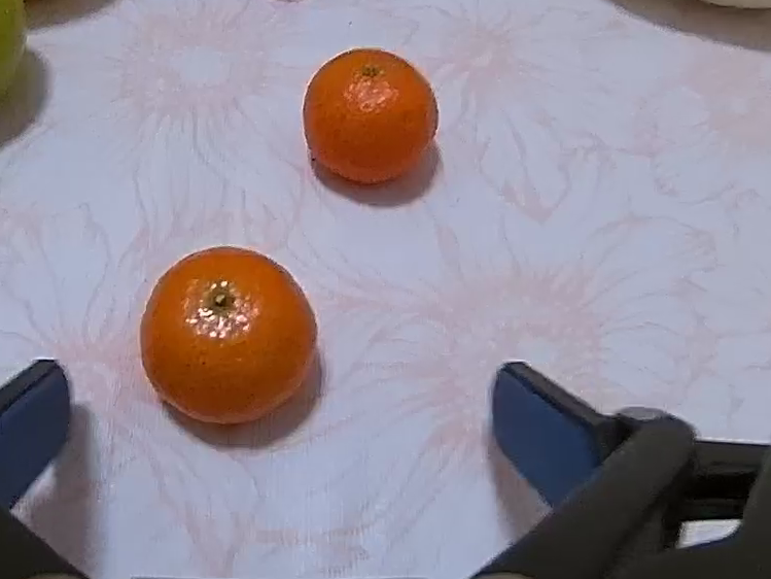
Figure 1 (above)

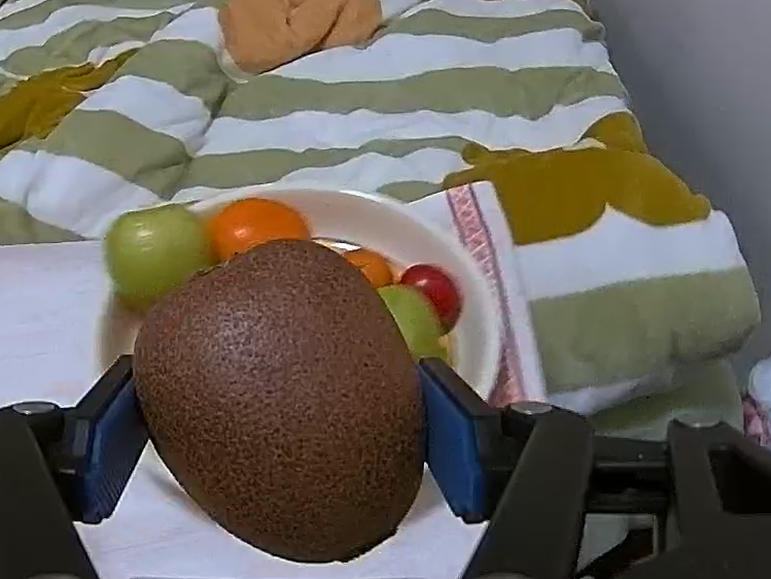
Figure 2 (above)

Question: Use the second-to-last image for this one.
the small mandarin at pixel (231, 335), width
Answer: Just about 3.7 cm.

